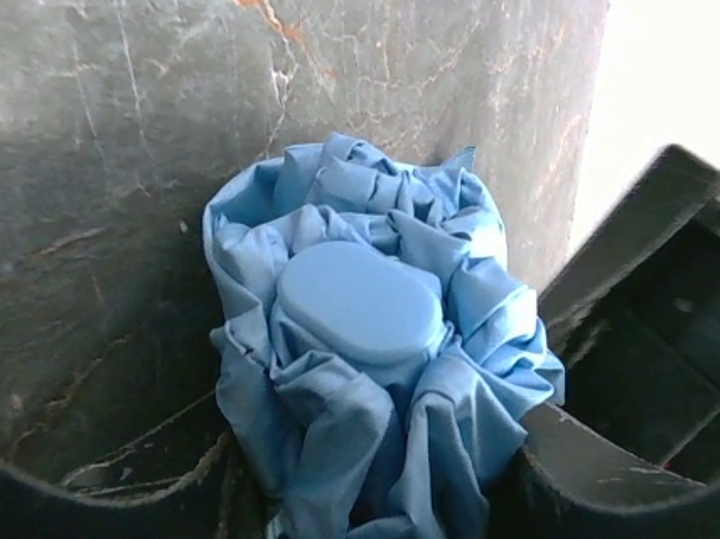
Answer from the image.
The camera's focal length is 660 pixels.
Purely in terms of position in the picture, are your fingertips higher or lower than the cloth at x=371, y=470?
higher
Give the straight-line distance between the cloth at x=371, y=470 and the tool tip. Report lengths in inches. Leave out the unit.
2.9
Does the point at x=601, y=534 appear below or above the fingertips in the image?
below
